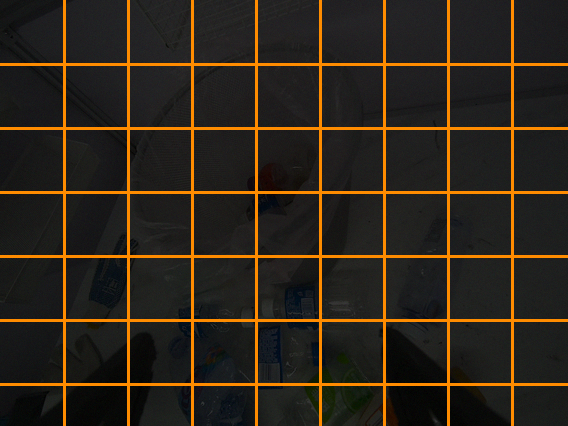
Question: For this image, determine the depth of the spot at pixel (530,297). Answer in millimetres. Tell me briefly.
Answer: Estimated at 364 mm.

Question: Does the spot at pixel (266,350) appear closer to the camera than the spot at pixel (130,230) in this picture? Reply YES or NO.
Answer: YES

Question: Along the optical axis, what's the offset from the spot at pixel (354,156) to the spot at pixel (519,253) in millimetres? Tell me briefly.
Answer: 187 mm behind.

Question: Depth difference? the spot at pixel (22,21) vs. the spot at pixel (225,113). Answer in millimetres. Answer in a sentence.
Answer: The gap is 86 mm.

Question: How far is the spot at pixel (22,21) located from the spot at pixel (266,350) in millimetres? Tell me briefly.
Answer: Close to 784 mm.

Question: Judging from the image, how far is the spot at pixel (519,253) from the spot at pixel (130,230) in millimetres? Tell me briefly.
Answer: Somewhere around 800 mm.

